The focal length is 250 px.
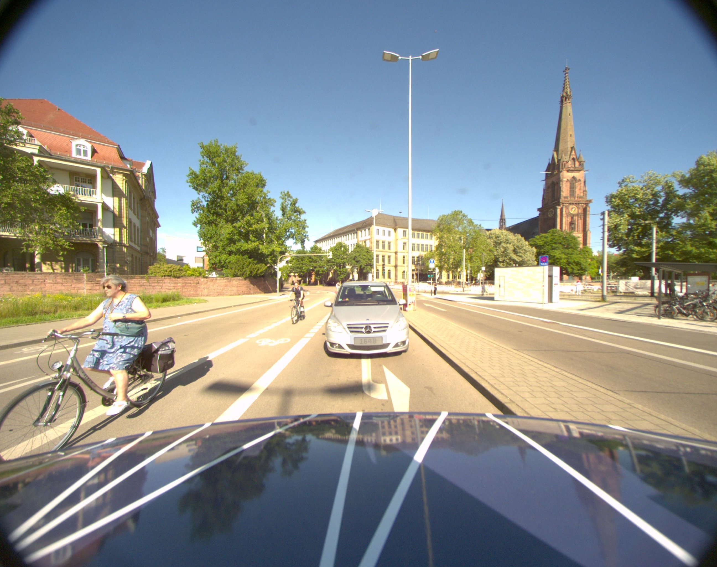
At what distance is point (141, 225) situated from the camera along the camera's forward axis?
4050 cm

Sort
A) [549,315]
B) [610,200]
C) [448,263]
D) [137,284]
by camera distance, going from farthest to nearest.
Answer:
[448,263] → [610,200] → [137,284] → [549,315]

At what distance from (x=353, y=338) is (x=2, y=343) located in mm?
10409

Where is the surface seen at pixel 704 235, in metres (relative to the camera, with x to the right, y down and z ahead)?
(53.94, -7.99, 39.47)

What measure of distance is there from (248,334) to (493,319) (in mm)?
10047

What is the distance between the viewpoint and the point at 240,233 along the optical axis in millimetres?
33080

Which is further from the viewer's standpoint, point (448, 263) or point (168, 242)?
point (168, 242)

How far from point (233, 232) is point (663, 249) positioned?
62.1 m

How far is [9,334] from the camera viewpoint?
8.30 m

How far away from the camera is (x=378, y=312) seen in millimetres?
5395

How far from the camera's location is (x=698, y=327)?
965 cm

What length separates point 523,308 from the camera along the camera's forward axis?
1611 cm

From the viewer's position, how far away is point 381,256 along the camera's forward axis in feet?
260

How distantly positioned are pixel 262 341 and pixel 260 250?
26981 millimetres

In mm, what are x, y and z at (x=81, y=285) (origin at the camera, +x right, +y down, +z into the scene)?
(-22515, -30, 20388)

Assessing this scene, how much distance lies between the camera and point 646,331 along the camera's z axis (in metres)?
8.74

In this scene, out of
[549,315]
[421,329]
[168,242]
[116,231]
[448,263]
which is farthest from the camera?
[168,242]

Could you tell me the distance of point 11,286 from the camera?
18.2m

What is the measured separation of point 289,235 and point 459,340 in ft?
114

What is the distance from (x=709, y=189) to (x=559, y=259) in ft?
146

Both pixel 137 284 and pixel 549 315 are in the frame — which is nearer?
pixel 549 315

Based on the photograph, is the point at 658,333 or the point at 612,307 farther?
the point at 612,307

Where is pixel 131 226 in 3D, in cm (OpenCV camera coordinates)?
(-3121, -814, 3445)
